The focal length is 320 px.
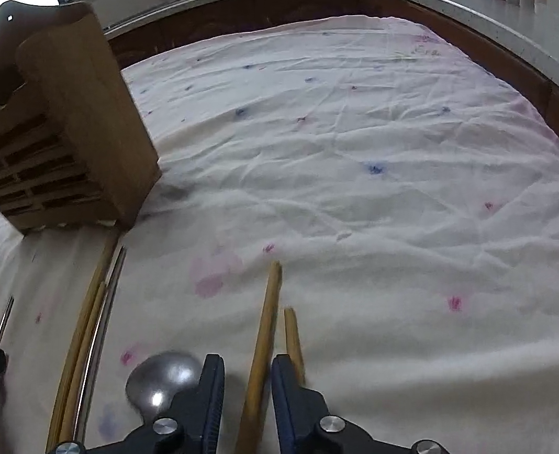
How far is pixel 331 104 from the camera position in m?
0.252

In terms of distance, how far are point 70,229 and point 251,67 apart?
0.263 m

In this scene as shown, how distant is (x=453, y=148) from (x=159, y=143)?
0.753 ft

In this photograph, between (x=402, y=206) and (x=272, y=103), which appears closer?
(x=402, y=206)

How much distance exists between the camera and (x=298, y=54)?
350 mm

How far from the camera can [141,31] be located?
0.956 m

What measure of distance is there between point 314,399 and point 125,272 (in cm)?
13.2

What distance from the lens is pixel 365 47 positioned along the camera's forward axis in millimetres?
341

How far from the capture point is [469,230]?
14.8 cm

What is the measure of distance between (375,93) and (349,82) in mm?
32

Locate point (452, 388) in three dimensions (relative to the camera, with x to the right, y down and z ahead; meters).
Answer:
(0.069, 0.058, 0.100)

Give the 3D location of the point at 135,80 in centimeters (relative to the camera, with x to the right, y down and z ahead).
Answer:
(-19.5, -21.9, 39.6)

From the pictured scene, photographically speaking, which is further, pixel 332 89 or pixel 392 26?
pixel 392 26

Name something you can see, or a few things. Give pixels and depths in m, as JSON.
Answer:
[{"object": "cloth-covered table", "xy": [397, 184], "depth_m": 0.177}, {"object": "wooden chopstick", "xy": [264, 331], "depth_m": 0.131}, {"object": "spoon", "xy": [161, 383], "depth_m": 0.115}]

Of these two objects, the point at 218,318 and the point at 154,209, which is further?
the point at 154,209

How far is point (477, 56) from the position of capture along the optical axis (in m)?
0.370

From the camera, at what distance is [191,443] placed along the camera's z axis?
6.4 centimetres

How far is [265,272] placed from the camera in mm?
153
